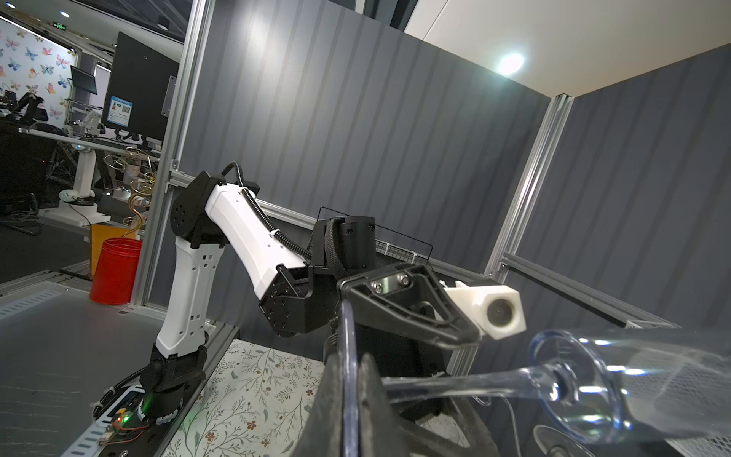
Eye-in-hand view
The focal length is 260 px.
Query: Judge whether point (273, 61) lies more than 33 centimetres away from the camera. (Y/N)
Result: Y
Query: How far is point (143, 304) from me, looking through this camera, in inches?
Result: 29.5 inches
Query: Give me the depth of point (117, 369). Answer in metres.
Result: 0.550 metres
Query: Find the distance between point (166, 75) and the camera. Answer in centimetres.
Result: 75.7 centimetres
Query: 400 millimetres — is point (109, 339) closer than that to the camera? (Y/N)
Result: N
